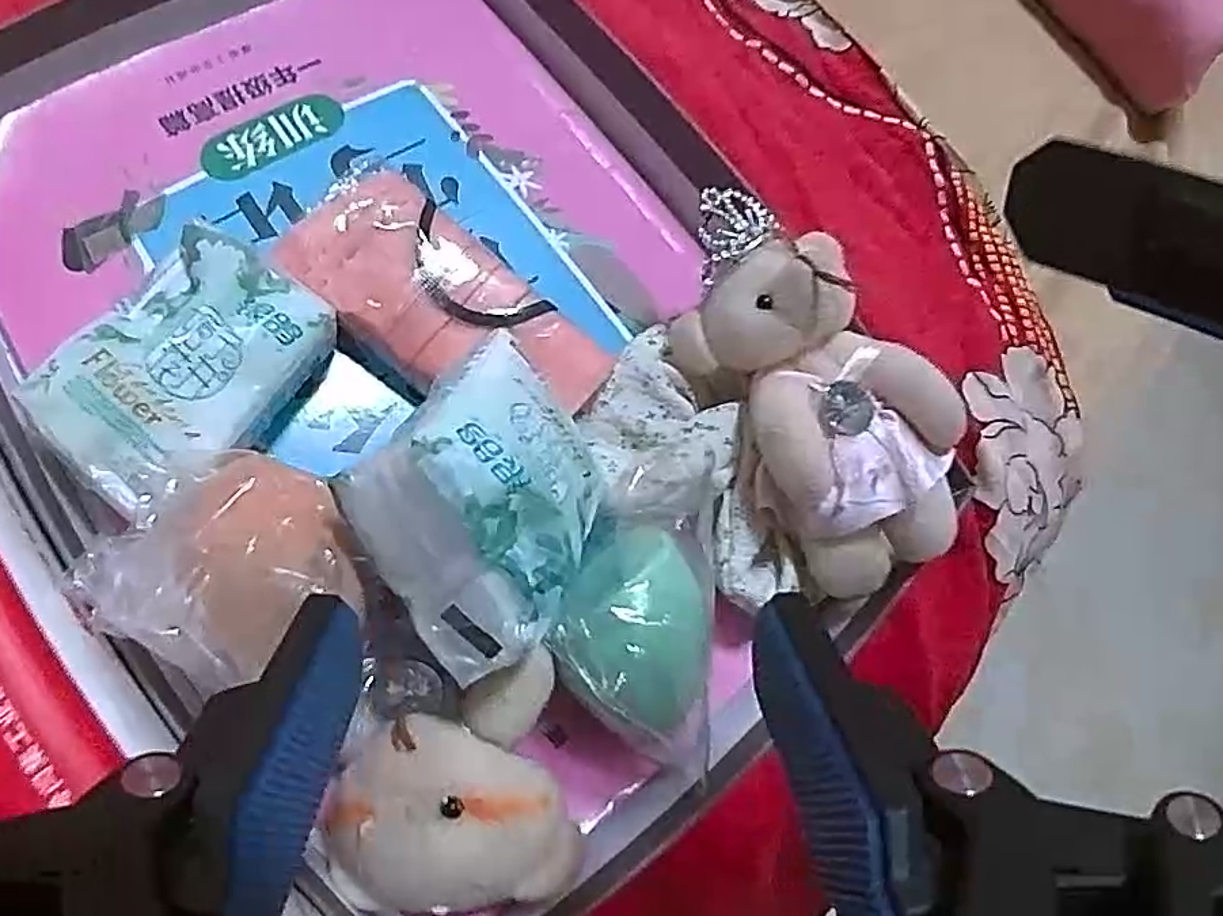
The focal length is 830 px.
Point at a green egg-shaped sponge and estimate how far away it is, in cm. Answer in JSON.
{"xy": [641, 628], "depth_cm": 18.7}
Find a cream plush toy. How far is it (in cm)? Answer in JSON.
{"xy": [451, 818], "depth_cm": 16.3}
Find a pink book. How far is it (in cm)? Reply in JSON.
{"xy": [356, 86], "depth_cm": 26.8}
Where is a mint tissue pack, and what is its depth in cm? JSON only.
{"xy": [166, 384], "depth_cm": 18.4}
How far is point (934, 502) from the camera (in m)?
0.220
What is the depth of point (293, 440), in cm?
21.9
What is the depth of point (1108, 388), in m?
0.359
